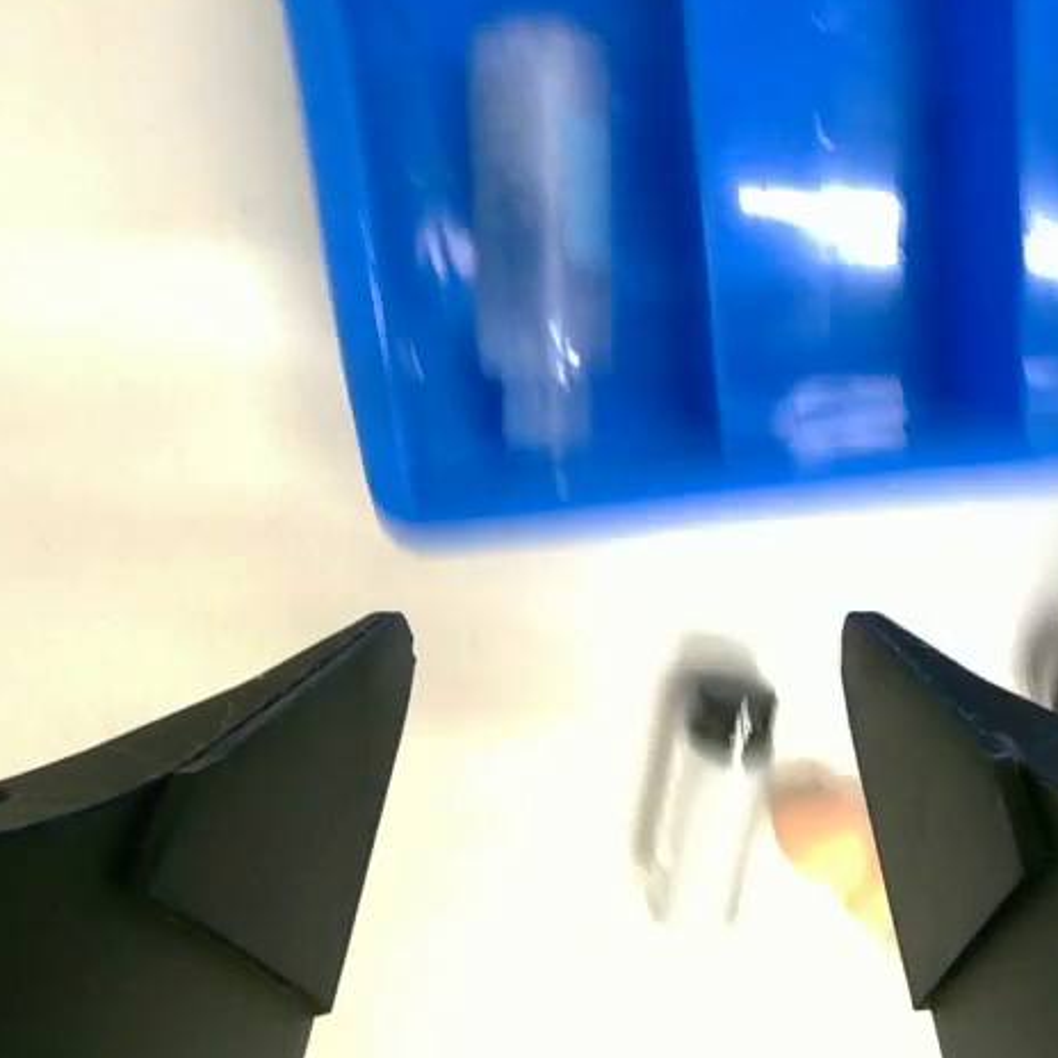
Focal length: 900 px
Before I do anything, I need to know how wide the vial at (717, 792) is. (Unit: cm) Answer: 3.5cm.
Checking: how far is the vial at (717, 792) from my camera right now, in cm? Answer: 30.3cm.
